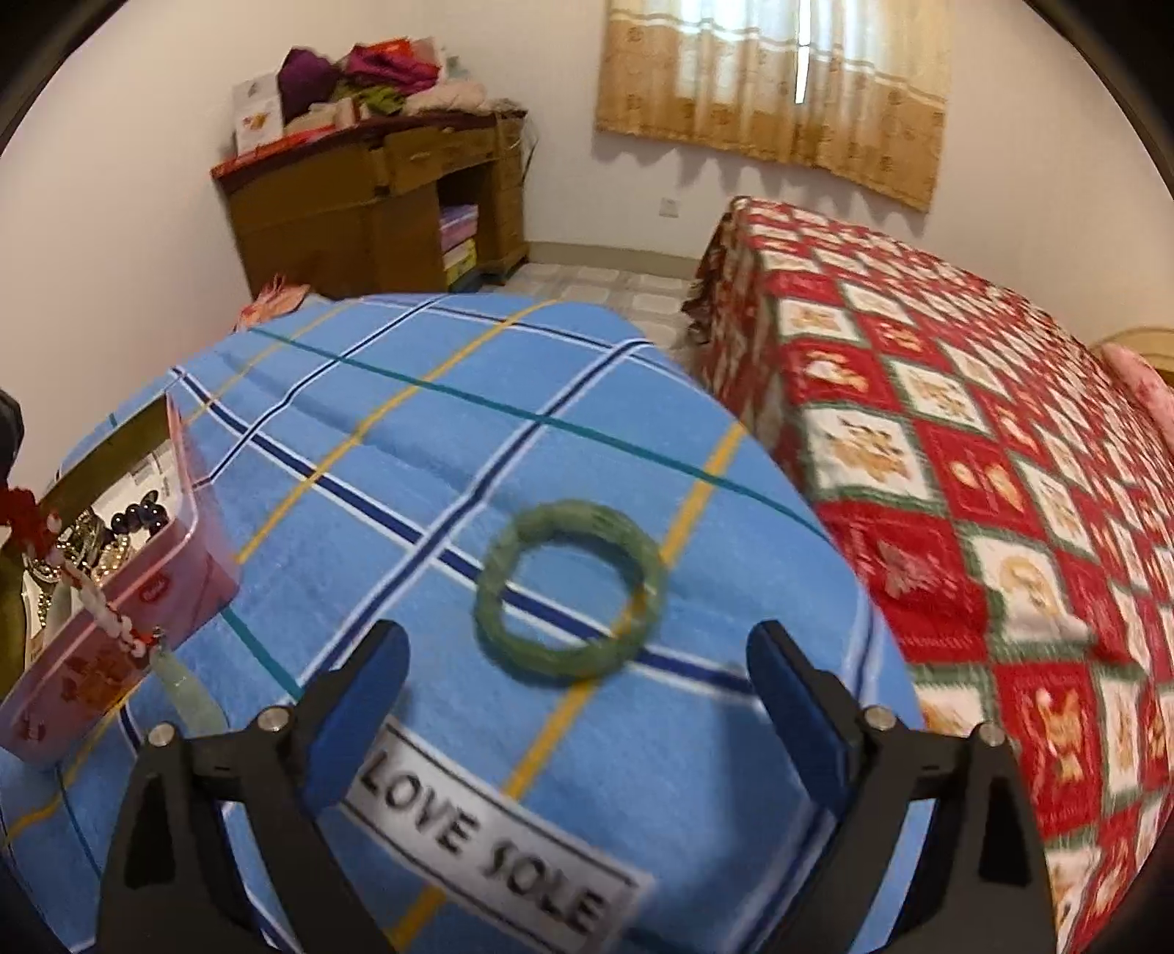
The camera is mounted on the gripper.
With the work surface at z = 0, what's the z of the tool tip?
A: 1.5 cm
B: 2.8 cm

A: 1.5 cm

